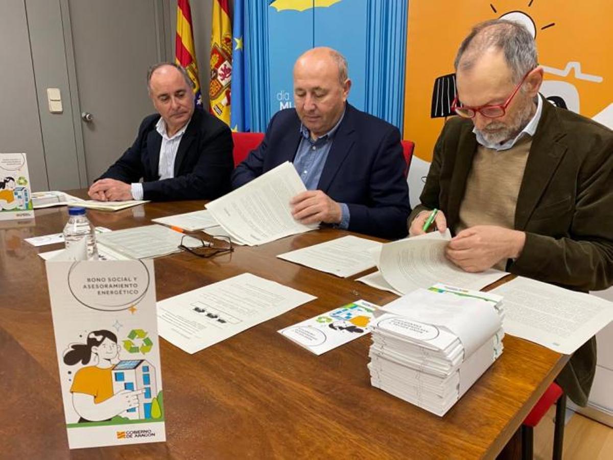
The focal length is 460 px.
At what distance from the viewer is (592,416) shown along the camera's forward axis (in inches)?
71.6

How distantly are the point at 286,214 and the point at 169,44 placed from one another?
3050mm

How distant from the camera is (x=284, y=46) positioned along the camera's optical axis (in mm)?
2812

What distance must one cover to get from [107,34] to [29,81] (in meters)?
0.68

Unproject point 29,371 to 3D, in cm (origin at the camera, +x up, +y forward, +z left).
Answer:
(-20, 64, 39)

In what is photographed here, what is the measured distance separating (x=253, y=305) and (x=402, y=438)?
41 cm

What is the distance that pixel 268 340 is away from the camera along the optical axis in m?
0.73

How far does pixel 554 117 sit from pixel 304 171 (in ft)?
3.12

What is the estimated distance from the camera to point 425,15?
2104 millimetres

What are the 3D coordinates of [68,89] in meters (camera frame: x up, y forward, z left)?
(1.03, 3.37, 1.75)

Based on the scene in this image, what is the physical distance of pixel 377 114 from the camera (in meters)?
2.43

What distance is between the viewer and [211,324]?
30.9 inches

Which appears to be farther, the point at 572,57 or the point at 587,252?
the point at 572,57

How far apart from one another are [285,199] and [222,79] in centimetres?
202

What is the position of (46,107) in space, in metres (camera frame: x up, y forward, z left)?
(0.88, 3.31, 1.88)

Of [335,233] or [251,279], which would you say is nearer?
[251,279]

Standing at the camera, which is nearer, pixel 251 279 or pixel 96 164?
pixel 251 279

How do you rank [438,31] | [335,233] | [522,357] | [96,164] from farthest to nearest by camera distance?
[96,164] → [438,31] → [335,233] → [522,357]

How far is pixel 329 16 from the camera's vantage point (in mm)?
2541

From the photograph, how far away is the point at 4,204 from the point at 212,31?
6.94 ft

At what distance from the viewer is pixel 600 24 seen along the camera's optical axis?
5.38 ft

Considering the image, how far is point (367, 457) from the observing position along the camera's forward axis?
1.59ft

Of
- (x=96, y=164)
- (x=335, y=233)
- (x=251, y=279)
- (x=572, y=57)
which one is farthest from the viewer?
(x=96, y=164)
